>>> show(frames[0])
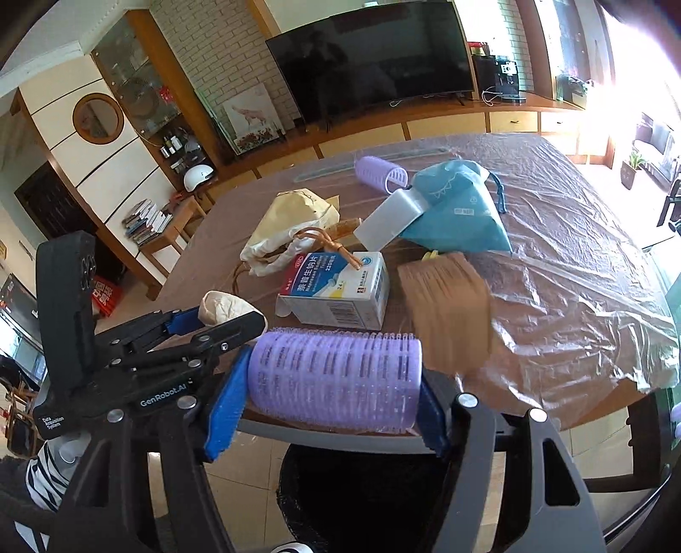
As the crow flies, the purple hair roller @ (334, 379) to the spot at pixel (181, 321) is 15.6 centimetres.
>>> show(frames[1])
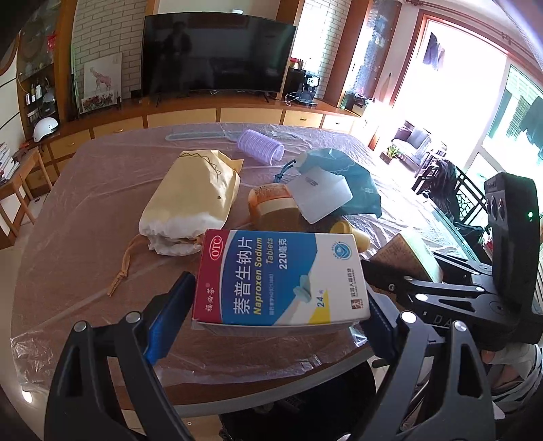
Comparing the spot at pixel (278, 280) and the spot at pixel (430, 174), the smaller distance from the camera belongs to the spot at pixel (278, 280).
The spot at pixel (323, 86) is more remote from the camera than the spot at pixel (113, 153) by 181.9 centimetres.
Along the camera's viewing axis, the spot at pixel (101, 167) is 24.2 centimetres out.
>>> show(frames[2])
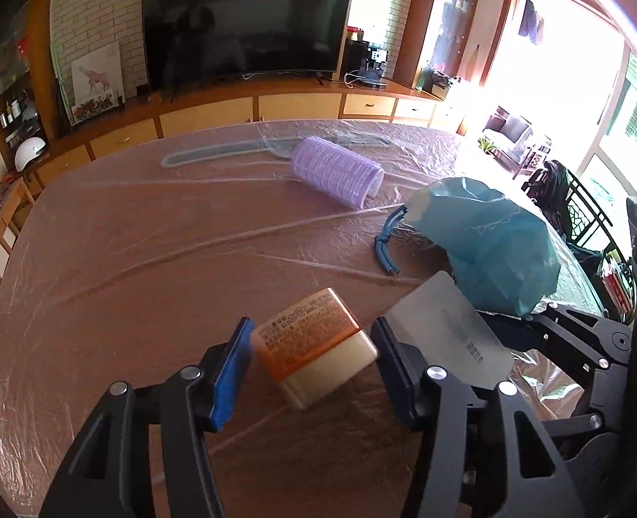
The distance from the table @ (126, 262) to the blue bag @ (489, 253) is 24.0 centimetres.
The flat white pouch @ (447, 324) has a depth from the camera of 11.4 centimetres.
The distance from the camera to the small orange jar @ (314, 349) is 8.1 centimetres.
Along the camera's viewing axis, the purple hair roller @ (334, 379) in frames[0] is 9.2 centimetres out.
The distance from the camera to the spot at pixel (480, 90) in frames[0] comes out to 116.4 centimetres.
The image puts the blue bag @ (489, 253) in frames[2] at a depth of 13.5 centimetres.
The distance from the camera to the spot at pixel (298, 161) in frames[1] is 28.3 centimetres.
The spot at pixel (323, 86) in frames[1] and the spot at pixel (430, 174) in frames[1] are 162.0 centimetres apart.
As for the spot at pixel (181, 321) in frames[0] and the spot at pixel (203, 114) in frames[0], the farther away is the spot at pixel (203, 114) in frames[0].
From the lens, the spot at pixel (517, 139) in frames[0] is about 31.4 centimetres away.
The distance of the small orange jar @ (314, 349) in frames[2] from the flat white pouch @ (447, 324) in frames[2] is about 7.4 centimetres.
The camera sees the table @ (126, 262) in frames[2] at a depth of 14.2 centimetres.
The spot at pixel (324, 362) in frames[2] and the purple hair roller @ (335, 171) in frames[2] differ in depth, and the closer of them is the spot at pixel (324, 362) in frames[2].
